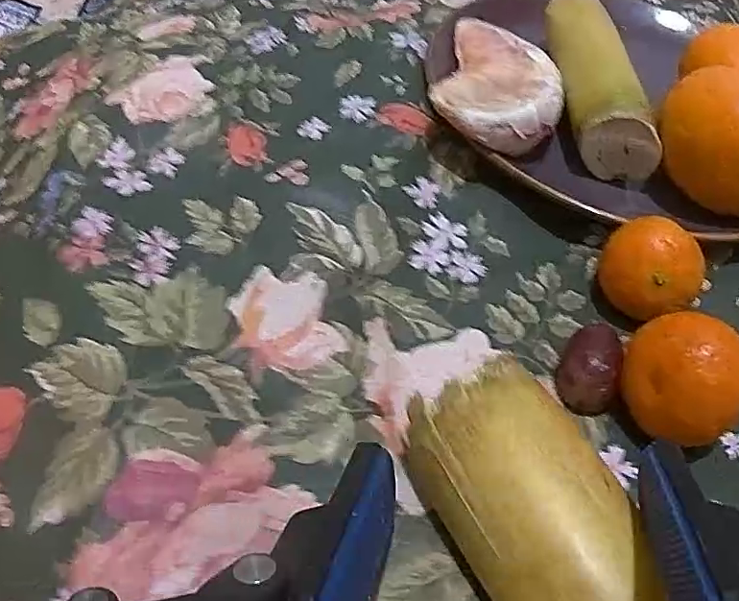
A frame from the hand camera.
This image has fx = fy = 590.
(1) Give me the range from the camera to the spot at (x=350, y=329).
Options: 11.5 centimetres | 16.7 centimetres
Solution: 16.7 centimetres
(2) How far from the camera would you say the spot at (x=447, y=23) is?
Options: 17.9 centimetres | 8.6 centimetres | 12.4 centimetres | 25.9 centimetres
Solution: 25.9 centimetres
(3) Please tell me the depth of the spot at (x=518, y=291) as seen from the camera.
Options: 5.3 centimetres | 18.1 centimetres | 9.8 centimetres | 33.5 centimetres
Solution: 18.1 centimetres
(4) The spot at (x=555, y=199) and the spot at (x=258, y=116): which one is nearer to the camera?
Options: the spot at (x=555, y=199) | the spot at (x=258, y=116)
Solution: the spot at (x=555, y=199)
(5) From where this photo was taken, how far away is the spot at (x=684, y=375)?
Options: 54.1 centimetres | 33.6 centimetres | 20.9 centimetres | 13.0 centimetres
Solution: 13.0 centimetres
